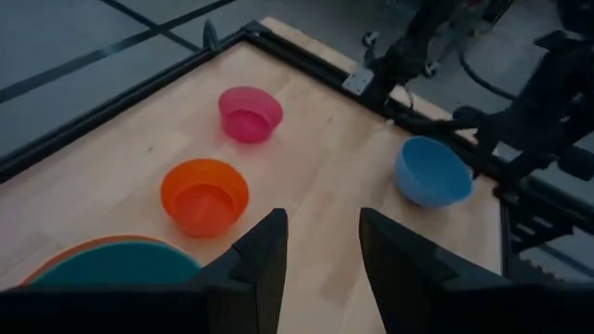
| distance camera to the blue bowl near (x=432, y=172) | 613 mm |
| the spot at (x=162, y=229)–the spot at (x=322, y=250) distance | 234 mm |
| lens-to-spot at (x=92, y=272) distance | 281 mm |
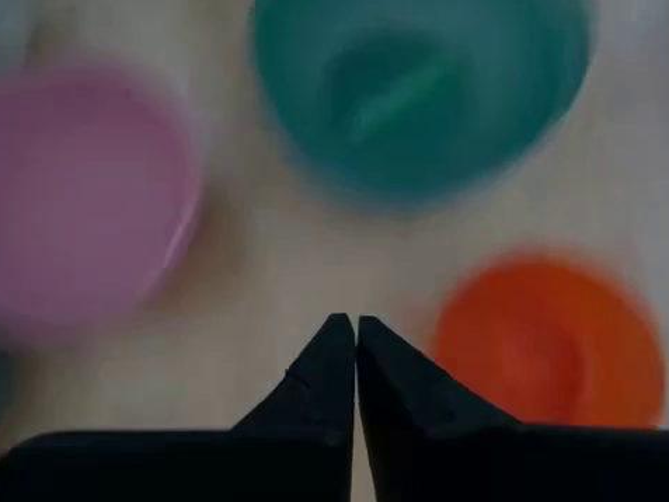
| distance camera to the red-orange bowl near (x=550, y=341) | 286 mm |
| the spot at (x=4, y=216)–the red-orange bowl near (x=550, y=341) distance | 332 mm |
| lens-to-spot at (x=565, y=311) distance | 288 mm |
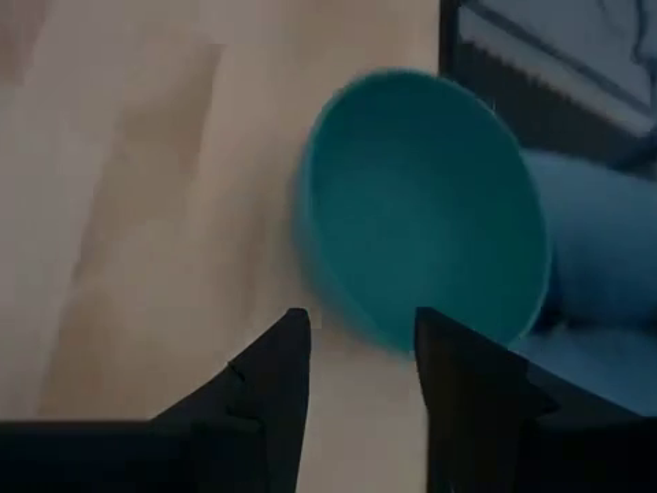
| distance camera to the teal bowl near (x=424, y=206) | 293 mm |
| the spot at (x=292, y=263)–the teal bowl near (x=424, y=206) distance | 99 mm |
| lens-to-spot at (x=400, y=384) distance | 274 mm |
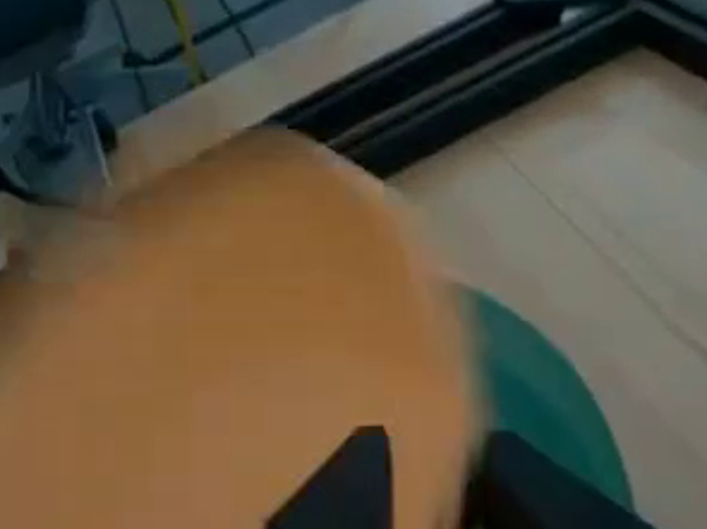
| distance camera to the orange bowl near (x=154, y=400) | 163 mm |
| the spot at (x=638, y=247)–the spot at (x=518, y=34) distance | 169 mm |
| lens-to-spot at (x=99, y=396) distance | 169 mm |
